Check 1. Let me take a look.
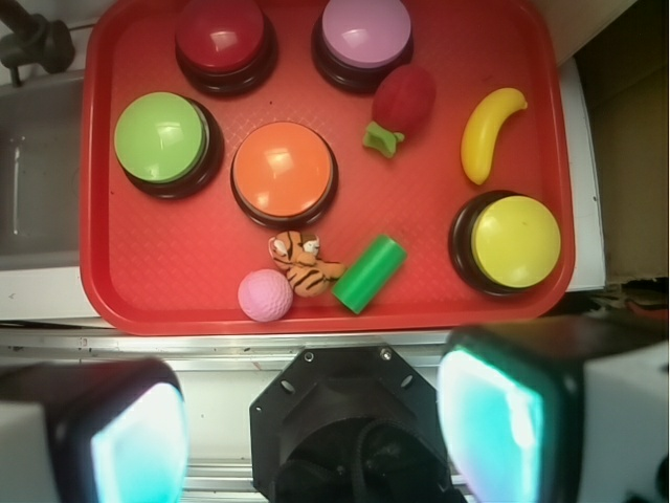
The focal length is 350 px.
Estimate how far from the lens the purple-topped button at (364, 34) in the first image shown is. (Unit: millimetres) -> Roughly 260 mm
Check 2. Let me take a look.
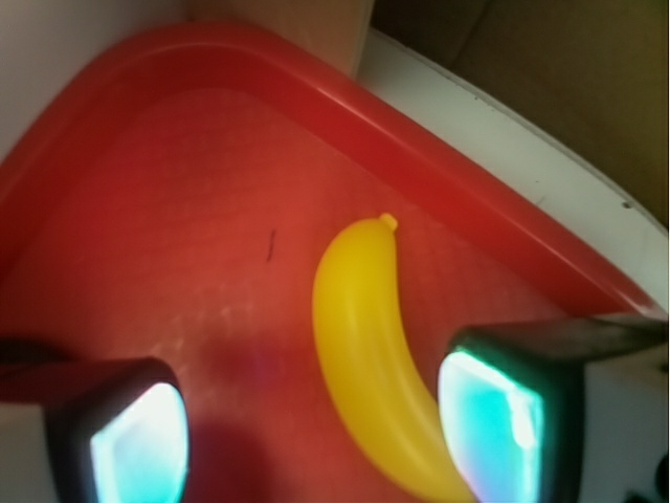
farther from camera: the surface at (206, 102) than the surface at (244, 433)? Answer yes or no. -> Yes
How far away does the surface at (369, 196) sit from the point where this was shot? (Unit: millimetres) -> Roughly 133 mm
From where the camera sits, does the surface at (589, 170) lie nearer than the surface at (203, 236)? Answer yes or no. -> No
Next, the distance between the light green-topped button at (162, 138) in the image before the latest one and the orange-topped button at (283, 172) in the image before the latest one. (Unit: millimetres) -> Roughly 97 mm
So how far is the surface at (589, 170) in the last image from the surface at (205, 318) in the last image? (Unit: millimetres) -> Roughly 172 mm
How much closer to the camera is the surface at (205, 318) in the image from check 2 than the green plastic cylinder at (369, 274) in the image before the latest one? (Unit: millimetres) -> 140 mm
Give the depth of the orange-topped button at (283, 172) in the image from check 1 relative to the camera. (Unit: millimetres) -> Roughly 253 mm
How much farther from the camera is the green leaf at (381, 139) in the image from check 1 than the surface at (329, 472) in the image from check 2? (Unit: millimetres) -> 159 mm
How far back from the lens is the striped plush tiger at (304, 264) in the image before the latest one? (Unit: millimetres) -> Roughly 261 mm
